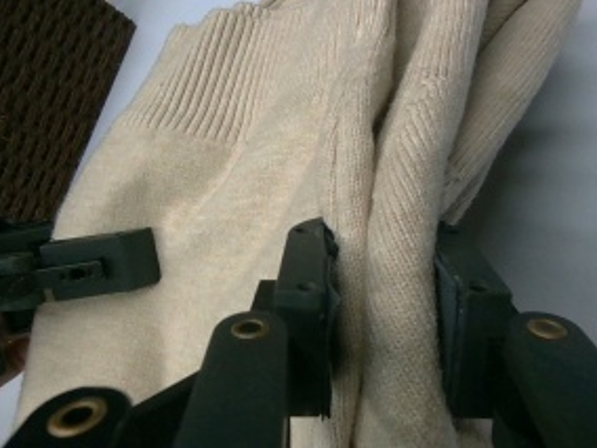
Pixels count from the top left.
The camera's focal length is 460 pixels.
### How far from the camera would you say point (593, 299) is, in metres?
Approximately 0.141 m.

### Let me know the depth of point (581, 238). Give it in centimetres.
Estimated at 14.9 cm.

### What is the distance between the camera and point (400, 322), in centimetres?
It's roughly 8.4 cm from the lens.

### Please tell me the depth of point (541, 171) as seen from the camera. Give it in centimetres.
16.6 cm from the camera.

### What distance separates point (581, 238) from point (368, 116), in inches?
roughly 3.9 in

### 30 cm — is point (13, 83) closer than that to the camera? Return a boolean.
False

